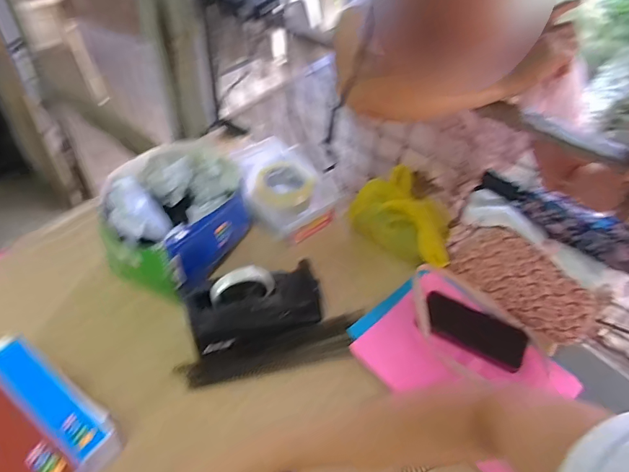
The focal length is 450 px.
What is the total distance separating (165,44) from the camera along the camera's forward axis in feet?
3.213

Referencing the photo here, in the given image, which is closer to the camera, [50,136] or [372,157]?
[372,157]

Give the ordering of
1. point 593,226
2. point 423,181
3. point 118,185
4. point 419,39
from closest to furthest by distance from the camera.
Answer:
1. point 593,226
2. point 118,185
3. point 423,181
4. point 419,39

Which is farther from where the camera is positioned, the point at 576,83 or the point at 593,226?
the point at 576,83

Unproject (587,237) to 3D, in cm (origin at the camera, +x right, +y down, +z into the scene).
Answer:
(38.8, 0.3, 63.6)

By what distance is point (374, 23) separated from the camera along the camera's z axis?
1.127 meters

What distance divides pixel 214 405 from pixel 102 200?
0.378 m

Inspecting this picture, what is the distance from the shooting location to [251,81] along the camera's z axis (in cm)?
102.2

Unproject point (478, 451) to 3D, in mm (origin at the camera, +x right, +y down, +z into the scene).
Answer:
(136, 178, 370)

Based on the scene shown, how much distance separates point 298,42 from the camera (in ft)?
2.928

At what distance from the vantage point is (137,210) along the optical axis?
72.7 centimetres

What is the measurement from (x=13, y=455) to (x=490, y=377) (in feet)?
2.280

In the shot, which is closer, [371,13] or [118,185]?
[118,185]

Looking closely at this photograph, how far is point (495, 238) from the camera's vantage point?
69.5cm

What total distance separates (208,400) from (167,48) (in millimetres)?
749

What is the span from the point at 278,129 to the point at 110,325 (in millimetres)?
557

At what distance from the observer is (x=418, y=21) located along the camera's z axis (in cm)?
103.9

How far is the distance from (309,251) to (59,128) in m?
1.762

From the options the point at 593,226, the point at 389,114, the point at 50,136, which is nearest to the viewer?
the point at 593,226

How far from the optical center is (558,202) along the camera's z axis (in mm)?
669

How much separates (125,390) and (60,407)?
139 mm

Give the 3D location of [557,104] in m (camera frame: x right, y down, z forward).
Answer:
(0.409, -0.221, 0.752)

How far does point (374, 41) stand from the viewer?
1.142 metres
